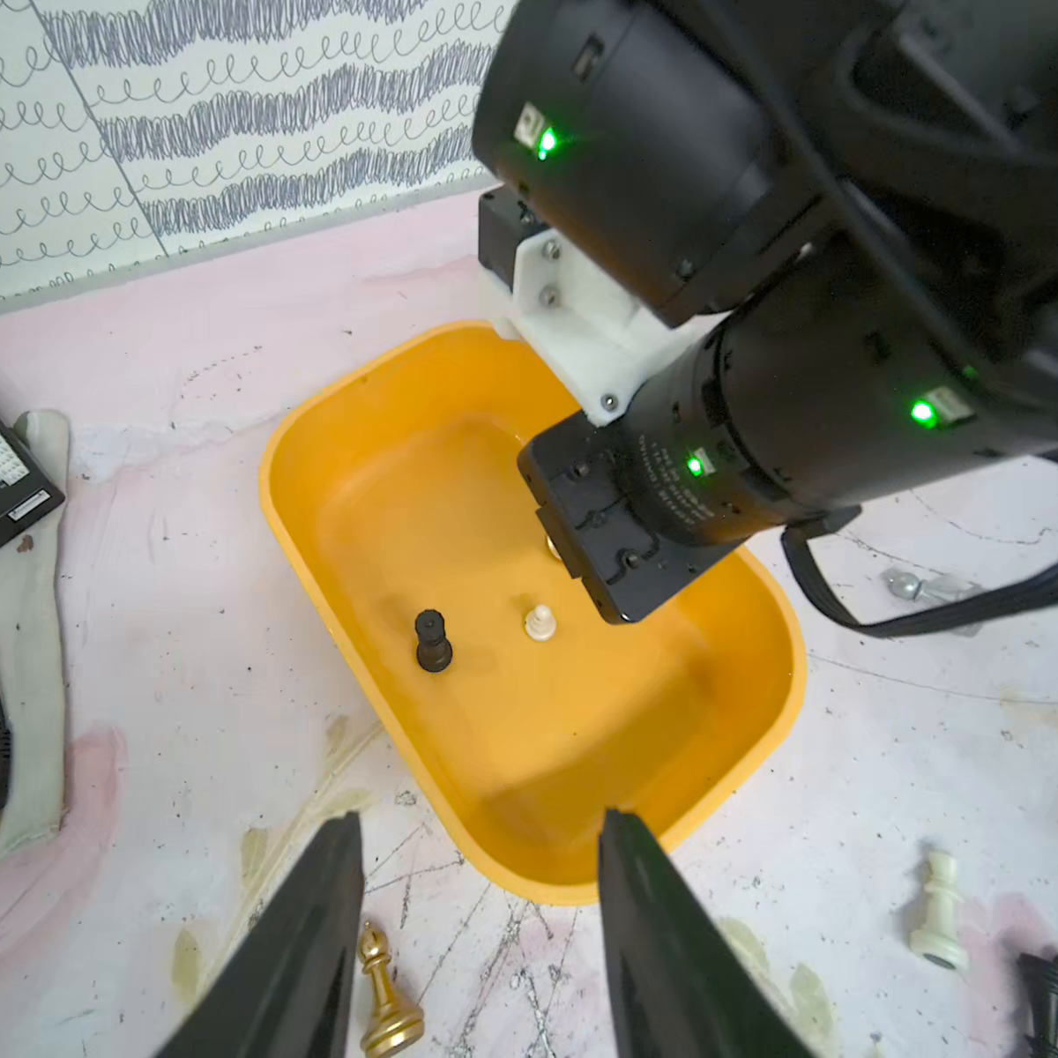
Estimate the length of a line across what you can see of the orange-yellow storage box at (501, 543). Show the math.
Real span ≈ 24.5 cm
Edges: (377, 358), (695, 831)
Span in pixels = √((695 − 377)² + (831 − 358)²) = 570 px
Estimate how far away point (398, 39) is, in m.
0.411
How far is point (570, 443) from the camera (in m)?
0.196
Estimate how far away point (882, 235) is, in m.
0.094
